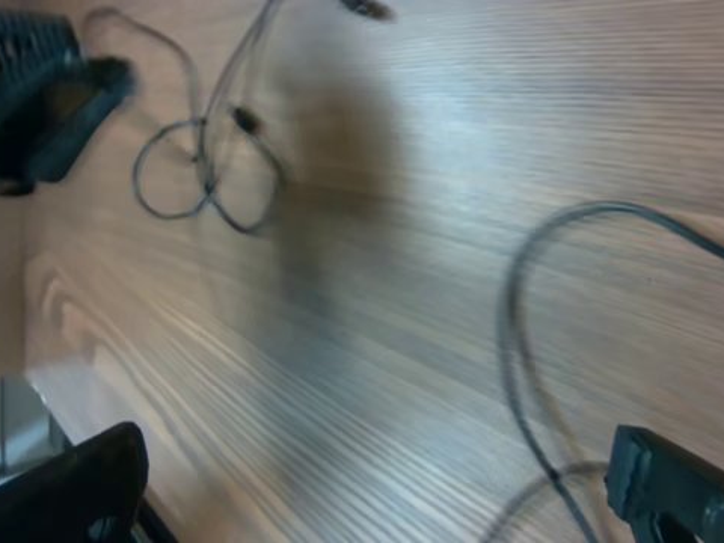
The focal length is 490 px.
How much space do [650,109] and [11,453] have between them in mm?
2588

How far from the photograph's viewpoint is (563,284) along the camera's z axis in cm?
19.3

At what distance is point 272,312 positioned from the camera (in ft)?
1.096

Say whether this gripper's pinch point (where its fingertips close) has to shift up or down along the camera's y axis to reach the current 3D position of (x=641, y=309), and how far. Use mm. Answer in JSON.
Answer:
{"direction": "up", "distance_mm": 21}

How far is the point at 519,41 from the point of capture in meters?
0.200

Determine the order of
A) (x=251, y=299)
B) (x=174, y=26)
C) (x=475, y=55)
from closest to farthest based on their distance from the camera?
(x=475, y=55) < (x=251, y=299) < (x=174, y=26)

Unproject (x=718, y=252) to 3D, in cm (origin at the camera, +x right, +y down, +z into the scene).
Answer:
(11.8, -0.6, 15.5)

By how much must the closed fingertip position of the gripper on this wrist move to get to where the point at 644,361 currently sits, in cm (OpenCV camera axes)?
(9.9, -0.2, 7.8)

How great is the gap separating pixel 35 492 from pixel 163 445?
0.447 metres

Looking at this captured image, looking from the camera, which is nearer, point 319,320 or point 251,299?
point 319,320

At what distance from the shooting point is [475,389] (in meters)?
0.224

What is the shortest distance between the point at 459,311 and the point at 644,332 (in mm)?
80

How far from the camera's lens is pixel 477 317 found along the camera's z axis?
0.727ft

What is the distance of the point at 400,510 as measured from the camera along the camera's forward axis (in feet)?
0.859

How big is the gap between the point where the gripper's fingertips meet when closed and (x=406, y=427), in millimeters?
169

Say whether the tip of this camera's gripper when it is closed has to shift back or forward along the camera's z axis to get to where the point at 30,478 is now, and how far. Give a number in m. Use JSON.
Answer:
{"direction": "back", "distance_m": 0.024}

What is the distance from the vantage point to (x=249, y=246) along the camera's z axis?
0.349 m

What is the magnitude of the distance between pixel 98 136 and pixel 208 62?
245mm

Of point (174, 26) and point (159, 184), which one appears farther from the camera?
point (159, 184)

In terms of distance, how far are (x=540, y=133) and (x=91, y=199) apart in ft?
1.767

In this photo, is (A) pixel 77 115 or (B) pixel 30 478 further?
(A) pixel 77 115

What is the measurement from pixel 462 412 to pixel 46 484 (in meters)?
0.189

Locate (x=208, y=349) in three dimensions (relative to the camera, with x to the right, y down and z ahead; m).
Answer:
(-0.122, 0.062, 0.399)

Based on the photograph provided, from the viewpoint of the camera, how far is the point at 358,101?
0.267 m

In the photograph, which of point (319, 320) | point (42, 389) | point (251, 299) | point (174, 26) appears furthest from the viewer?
point (42, 389)

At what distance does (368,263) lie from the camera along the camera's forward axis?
0.268 metres

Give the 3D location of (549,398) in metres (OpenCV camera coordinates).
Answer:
(0.078, 0.053, 0.199)
